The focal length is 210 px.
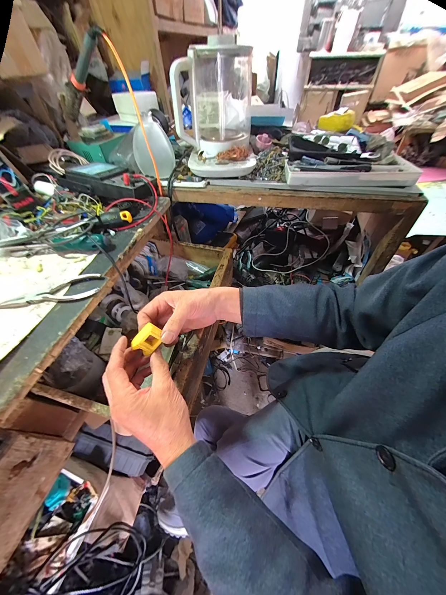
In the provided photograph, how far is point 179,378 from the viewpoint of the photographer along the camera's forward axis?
0.333 m

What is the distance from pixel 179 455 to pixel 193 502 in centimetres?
4.3

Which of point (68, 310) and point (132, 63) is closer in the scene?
point (68, 310)

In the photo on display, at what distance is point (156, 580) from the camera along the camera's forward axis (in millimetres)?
632

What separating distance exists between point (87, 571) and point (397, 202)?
1.282m

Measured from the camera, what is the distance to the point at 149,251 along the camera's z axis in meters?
0.549

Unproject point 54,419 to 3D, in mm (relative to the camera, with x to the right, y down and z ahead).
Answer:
(-290, 209, 369)

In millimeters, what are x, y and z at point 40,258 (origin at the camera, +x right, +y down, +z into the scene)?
(-334, -71, 393)

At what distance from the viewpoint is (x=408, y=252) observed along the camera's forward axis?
1.347 m

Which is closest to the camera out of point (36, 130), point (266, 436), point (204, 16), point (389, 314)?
point (389, 314)

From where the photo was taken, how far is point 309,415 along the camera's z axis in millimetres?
387

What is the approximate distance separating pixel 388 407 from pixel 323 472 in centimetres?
17.9

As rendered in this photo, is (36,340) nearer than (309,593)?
No

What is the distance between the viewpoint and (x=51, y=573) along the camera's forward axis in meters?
0.513

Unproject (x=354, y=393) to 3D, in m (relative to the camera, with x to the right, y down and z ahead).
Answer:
(0.167, 0.122, 0.272)

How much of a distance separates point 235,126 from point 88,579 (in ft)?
4.460

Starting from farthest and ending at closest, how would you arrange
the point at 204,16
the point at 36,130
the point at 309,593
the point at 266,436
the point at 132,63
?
1. the point at 204,16
2. the point at 132,63
3. the point at 36,130
4. the point at 266,436
5. the point at 309,593

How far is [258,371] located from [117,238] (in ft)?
2.891

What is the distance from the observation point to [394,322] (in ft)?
0.920

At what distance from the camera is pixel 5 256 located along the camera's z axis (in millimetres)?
393

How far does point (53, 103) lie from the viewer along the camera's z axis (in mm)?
562

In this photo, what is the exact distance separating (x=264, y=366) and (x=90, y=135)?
106.2cm

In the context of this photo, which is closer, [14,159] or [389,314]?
[389,314]
